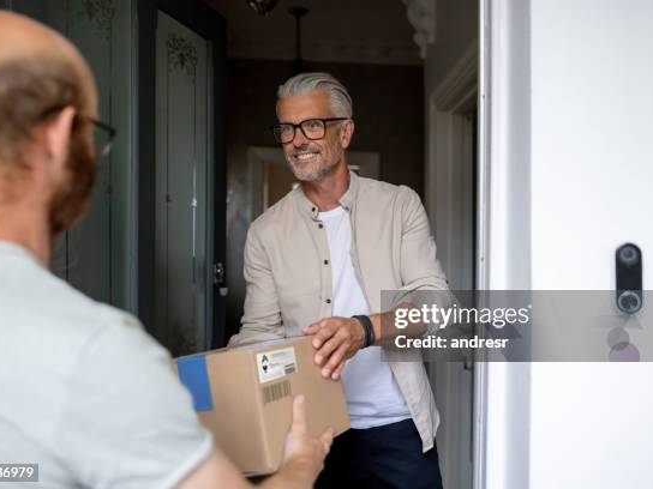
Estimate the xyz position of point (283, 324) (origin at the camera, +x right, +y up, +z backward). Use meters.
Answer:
(-0.13, -0.24, -1.93)

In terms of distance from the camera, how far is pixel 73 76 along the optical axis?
2.29ft

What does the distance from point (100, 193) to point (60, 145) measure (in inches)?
65.3

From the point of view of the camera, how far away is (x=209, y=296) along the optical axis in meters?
2.89

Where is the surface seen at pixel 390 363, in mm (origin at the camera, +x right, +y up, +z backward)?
(180, -335, -1805)

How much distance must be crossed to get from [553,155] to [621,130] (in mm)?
151

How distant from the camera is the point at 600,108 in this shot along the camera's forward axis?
1.35m

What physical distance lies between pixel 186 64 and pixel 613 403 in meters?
2.17

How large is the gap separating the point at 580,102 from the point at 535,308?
0.44 meters

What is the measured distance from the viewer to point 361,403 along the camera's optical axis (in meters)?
1.81

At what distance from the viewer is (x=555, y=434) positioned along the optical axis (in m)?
1.35

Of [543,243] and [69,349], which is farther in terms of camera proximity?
[543,243]

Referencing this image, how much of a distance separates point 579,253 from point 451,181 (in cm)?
190

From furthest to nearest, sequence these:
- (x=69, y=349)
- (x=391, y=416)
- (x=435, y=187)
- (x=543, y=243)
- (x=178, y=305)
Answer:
(x=435, y=187)
(x=178, y=305)
(x=391, y=416)
(x=543, y=243)
(x=69, y=349)

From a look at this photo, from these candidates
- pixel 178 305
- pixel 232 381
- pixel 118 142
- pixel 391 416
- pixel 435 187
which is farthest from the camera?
pixel 435 187

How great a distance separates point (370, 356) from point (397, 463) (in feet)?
0.99

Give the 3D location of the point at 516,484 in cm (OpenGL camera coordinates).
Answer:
(41, -52, -140)

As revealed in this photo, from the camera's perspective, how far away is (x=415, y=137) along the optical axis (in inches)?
211

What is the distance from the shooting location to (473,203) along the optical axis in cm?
322

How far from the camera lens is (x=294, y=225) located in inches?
75.7

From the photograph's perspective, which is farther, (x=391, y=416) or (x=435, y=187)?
(x=435, y=187)

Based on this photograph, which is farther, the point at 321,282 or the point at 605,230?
the point at 321,282

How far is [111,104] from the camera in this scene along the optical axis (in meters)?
2.31
